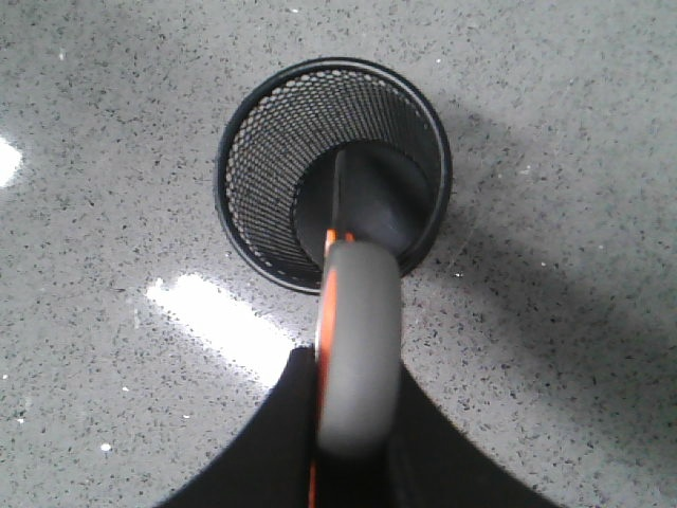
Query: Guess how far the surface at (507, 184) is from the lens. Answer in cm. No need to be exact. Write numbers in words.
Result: Twenty-seven centimetres.
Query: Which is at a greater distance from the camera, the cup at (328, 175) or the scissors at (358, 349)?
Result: The cup.
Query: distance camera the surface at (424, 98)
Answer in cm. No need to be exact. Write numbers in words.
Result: Nineteen centimetres.
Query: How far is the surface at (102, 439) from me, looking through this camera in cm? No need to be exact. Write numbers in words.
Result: Twenty-nine centimetres.
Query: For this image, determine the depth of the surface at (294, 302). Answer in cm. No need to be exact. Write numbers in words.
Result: Twenty-eight centimetres.
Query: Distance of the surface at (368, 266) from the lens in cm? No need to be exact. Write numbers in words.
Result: Eight centimetres.
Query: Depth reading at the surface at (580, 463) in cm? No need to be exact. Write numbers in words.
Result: Twenty-five centimetres.
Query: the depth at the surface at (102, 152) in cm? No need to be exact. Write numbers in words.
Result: Thirty-one centimetres.
